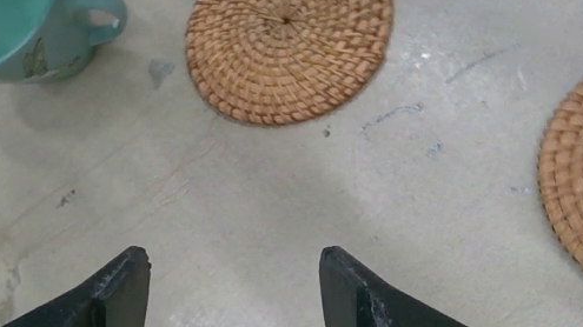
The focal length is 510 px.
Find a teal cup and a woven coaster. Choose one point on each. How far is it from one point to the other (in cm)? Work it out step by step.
Teal cup: at (26, 47), depth ≈ 24.3 cm
Woven coaster: at (290, 24), depth ≈ 25.2 cm
Offset across the image ≈ 12.8 cm
Depth offset = 25.2 - 24.3 = 0.9 cm
Distance = sqrt(offset across the image^2 + depth offset^2) = sqrt(12.8^2 + 0.9^2) = 12.8 cm
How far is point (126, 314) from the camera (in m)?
0.119
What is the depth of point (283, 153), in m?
0.246
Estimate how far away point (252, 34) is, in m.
0.258
